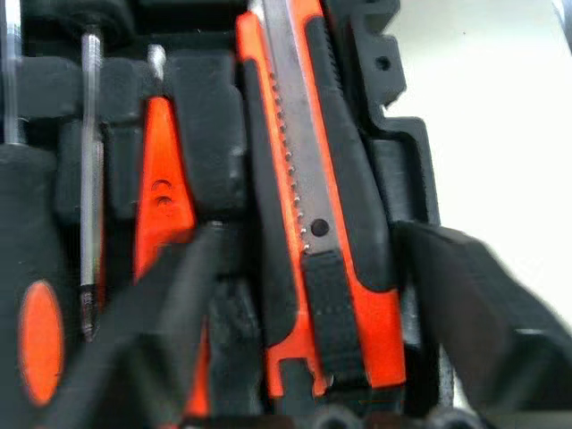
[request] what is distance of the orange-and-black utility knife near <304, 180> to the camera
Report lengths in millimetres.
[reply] Around 102 mm
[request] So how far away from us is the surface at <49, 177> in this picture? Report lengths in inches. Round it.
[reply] Around 4 in
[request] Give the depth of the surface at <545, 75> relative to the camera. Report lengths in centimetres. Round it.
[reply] Around 14 cm
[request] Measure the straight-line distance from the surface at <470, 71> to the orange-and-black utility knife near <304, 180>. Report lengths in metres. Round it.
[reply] Around 0.09 m
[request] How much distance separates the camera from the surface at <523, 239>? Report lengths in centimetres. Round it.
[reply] Around 12 cm
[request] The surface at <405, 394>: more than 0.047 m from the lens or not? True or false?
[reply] True
